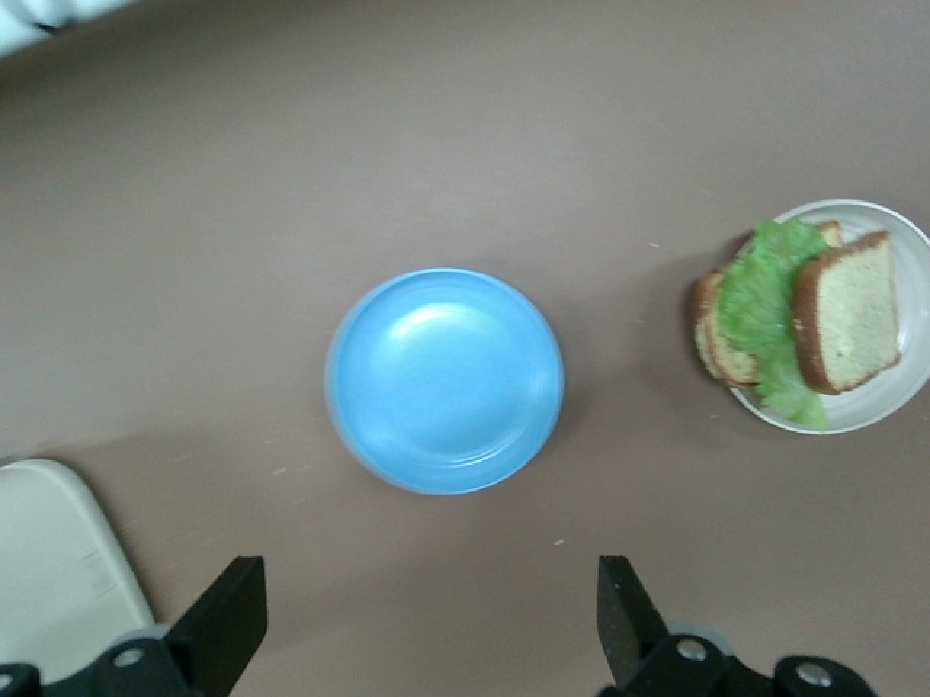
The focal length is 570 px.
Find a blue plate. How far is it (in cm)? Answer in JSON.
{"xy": [446, 384], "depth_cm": 49.6}
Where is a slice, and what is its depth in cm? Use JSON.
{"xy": [844, 291], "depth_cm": 41.1}
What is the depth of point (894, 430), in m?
0.51
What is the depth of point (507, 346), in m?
0.49
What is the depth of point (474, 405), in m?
0.50
